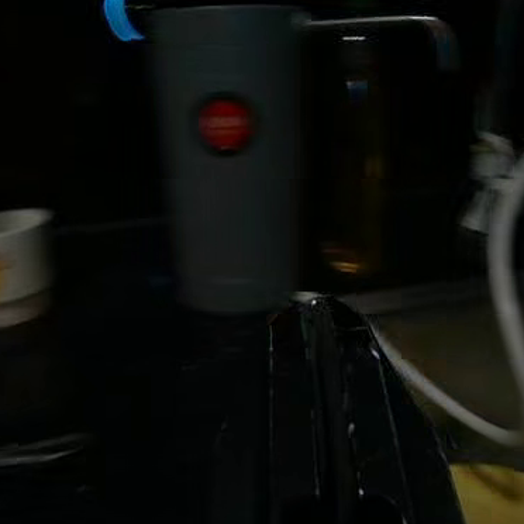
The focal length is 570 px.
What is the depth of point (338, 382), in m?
0.08
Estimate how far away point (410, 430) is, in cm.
6.9
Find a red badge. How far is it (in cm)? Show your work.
Position in the image: (224, 119)
Opposite edges: (225, 97), (225, 152)
Size in the image = 152 - 97 = 55 px
True size: about 4.0 cm
Distance from the camera = focal length * true size / size in the image = 570 * 4.0 / 55 = 41.5 cm
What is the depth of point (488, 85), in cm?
58.2
